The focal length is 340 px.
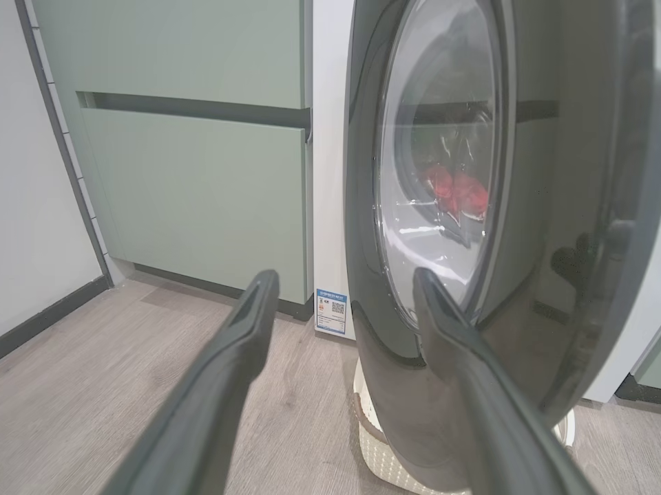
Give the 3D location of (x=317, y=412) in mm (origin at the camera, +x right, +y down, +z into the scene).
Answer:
(-24, 318, 639)

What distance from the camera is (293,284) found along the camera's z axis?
0.766 meters

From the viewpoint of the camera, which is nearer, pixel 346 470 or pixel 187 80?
pixel 346 470

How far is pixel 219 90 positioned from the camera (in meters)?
0.617

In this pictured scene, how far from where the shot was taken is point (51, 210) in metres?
0.812

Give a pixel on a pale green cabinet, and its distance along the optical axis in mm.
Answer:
(191,192), 751 mm

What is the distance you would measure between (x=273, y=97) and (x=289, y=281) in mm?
376

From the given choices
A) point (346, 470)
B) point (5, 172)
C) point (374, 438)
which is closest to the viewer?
point (374, 438)

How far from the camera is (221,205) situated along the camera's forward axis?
73.6 cm

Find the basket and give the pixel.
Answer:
(371, 440)

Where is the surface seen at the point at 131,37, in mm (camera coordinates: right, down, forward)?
(-357, -380, 634)

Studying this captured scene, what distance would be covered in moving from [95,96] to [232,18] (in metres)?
0.397

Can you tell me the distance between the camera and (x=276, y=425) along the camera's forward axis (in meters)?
0.617

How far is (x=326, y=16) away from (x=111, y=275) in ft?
2.905

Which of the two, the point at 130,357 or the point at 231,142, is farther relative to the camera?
the point at 130,357

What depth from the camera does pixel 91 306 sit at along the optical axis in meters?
0.924

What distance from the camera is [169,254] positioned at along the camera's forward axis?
869 mm

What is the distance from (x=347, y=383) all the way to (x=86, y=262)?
29.65 inches

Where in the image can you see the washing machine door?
(603,205)

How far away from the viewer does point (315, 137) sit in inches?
23.01
